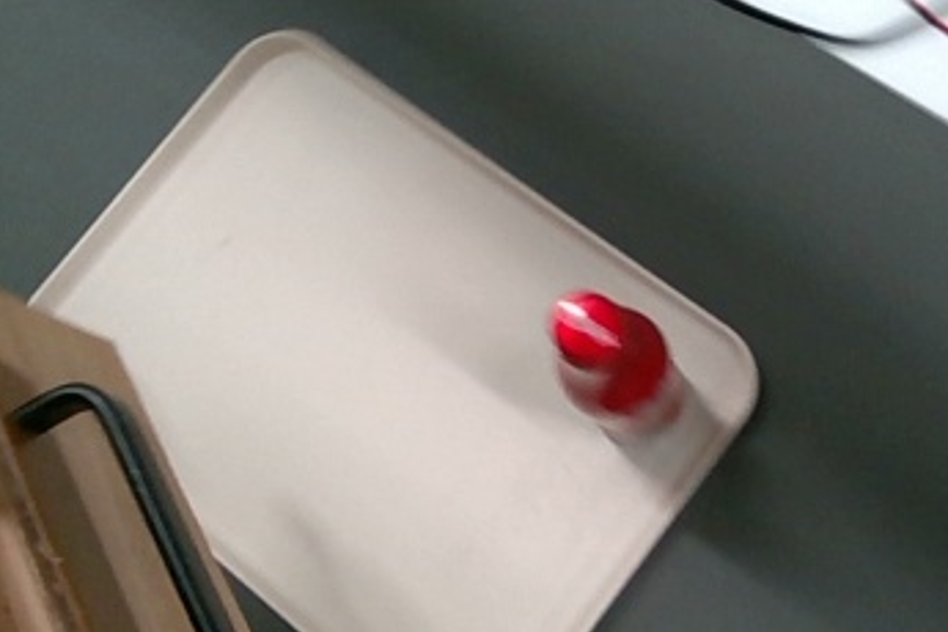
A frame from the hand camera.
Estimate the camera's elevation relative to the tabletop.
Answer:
It's 58.0 cm up.
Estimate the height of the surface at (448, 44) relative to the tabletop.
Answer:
Its height is 0.0 cm.
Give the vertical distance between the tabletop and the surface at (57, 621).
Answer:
Its height is 32.9 cm.
